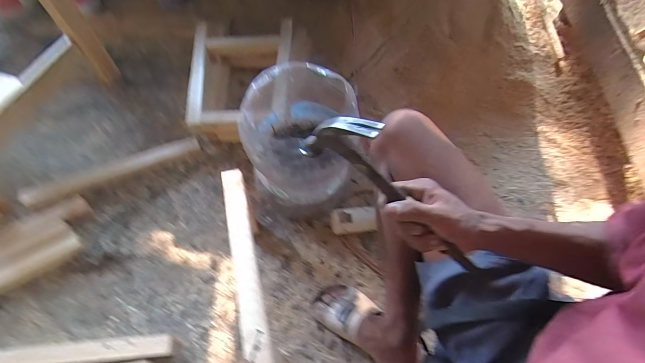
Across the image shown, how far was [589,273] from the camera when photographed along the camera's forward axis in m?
0.38

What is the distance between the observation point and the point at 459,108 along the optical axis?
99.3 centimetres

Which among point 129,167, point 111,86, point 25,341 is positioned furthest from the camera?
point 111,86

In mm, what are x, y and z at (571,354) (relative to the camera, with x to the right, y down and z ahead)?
(235, 163, 295)

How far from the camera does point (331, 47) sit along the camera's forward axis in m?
1.31

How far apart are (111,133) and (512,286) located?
104.8 centimetres

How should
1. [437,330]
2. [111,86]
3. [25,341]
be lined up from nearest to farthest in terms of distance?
[437,330] < [25,341] < [111,86]

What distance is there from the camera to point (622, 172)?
90.9cm

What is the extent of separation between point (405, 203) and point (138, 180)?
0.77 m

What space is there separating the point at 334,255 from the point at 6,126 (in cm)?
86.3

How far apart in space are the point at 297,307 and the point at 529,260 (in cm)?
47.9

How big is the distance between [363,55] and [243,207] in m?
0.93

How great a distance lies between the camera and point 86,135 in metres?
0.92

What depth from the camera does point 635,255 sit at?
0.29 meters

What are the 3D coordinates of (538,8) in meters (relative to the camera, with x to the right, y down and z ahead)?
(0.853, -0.684, 1.234)

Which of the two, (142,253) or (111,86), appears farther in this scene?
(111,86)

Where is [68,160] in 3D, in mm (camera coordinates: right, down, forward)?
(-710, -59, 874)

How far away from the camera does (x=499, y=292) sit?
430 millimetres

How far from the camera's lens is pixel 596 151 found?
0.96 m

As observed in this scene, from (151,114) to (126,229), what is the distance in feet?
1.21

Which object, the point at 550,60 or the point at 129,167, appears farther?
the point at 550,60

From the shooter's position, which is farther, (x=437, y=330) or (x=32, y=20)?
(x=32, y=20)

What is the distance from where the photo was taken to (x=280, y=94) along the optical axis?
2.386 feet
